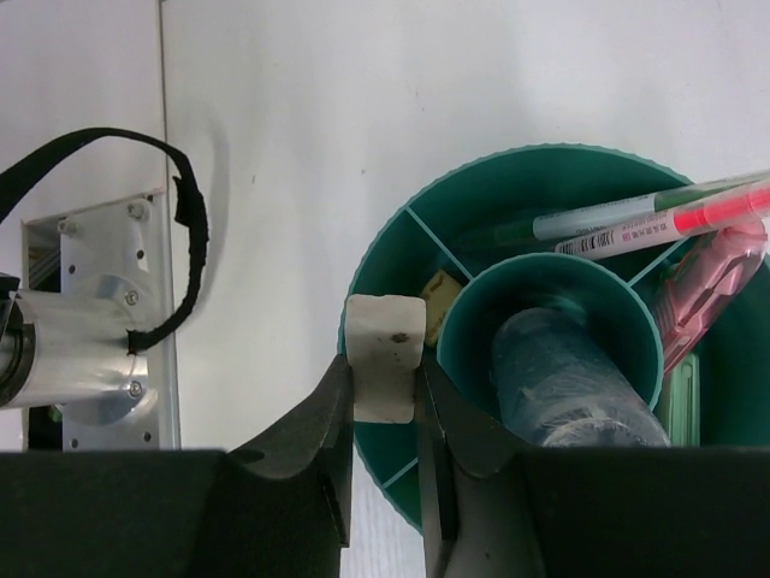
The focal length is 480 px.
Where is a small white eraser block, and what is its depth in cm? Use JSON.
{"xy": [385, 355], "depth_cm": 12.9}
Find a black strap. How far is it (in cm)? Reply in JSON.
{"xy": [191, 210], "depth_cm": 27.4}
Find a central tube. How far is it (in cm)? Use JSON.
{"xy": [463, 313], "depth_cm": 15.8}
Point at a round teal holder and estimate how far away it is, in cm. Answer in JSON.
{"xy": [385, 259], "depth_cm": 19.6}
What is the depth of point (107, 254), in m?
0.317
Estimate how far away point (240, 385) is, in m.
0.293
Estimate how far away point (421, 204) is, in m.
0.187
